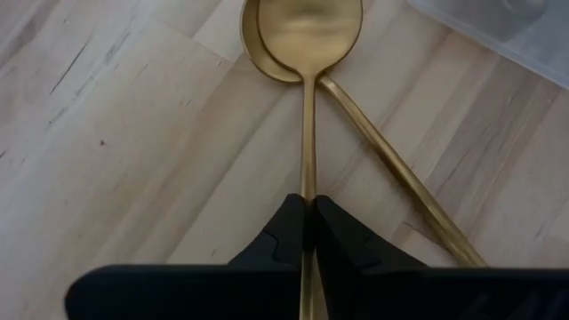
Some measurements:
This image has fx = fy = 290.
the gold spoon at pixel 306,116 to the wooden table at pixel 116,133 dist (cm): 7
distance from camera to the gold spoon at pixel 306,116 (cm): 10
3D dist pixel 245,88 to pixel 378,237 (cm): 7
